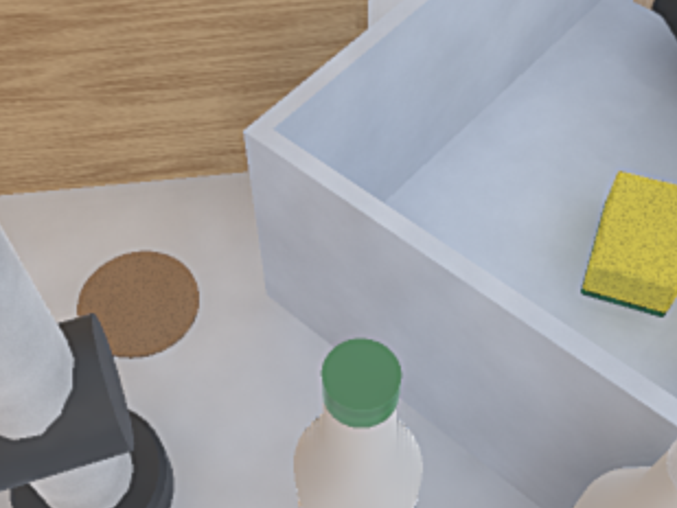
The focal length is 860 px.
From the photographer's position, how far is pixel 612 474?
38.7 cm

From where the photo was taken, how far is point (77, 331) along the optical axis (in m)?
0.406

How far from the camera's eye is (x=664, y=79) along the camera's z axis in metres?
0.727

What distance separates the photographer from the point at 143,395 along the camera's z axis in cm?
56.9

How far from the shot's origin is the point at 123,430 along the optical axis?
40.9cm

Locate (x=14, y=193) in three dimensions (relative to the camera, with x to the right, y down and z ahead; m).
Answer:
(-0.257, -0.047, 0.668)

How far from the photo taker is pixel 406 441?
1.245ft

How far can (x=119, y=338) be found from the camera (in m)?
0.590

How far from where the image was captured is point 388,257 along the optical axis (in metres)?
0.454

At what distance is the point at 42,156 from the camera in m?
0.638
